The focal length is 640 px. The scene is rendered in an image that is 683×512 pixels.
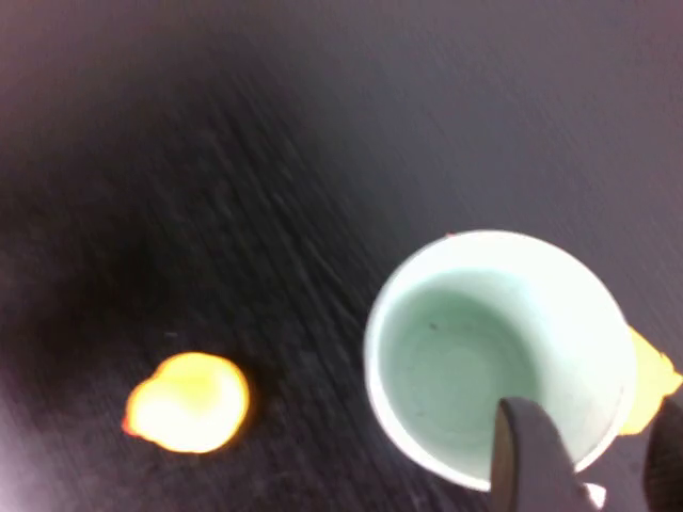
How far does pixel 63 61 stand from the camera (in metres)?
0.396

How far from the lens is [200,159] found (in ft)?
1.226

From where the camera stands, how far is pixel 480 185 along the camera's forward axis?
14.37 inches

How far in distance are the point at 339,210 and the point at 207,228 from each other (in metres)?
0.075

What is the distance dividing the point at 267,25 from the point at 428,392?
24.2 centimetres

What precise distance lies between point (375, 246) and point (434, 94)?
0.102m

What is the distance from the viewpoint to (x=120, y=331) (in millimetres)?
347

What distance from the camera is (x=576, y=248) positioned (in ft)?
1.152

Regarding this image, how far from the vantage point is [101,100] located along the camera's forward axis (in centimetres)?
38.7

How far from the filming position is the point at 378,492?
1.054ft

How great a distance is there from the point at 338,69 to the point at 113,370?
8.49 inches

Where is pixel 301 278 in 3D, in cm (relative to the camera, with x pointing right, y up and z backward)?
(-1.7, -0.8, -35.1)

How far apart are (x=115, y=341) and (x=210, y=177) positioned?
105mm

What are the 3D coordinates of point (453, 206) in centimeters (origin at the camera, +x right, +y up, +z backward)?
(6.7, 3.2, -36.2)

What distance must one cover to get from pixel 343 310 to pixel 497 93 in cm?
16.0

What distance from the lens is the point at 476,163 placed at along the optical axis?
369mm

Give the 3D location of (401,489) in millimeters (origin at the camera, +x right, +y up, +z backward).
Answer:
(34, -112, -321)

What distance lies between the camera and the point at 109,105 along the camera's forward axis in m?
0.386
